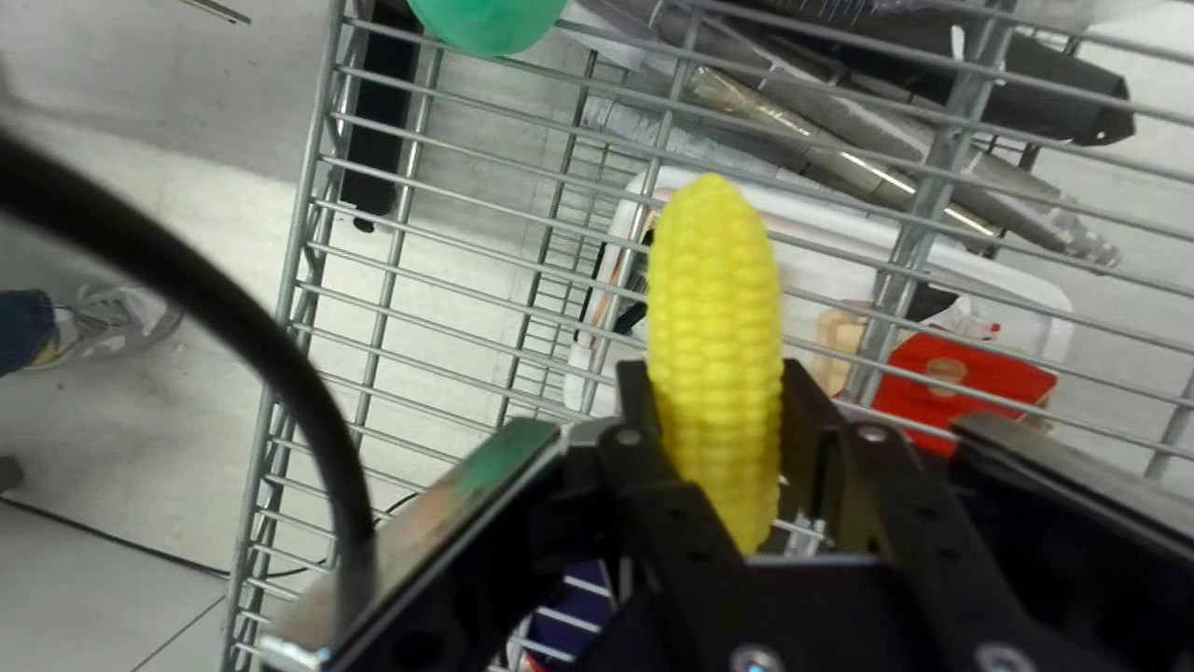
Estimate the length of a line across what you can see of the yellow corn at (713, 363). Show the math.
Real size ≈ 3.0 cm
Opposite edges: (646, 363), (783, 365)
Size in pixels = √((783 − 646)² + (365 − 363)²) = 137 px
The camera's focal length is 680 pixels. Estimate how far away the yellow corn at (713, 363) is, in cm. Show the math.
Depth = focal length × real size ÷ size in pixels = 680 × 3.0 ÷ 137 = 14.9 cm
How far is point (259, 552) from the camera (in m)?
0.372
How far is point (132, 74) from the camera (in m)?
1.055
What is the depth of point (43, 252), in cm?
112.7
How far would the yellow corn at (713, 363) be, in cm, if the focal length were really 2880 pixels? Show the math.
Depth = focal length × real size ÷ size in pixels = 2880 × 3.0 ÷ 137 = 63.1 cm
